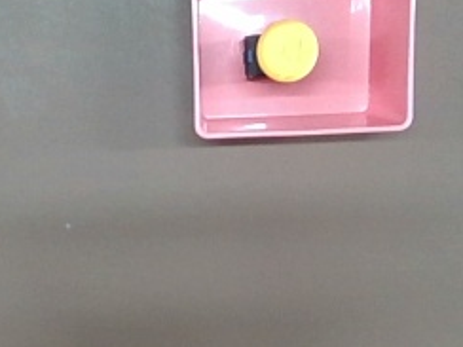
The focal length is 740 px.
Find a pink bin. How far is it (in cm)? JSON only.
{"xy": [355, 2], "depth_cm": 53.3}
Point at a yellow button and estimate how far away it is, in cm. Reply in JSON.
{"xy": [289, 48], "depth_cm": 46.4}
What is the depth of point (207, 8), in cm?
53.5
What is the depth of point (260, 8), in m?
0.535
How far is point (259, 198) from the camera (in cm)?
56.7
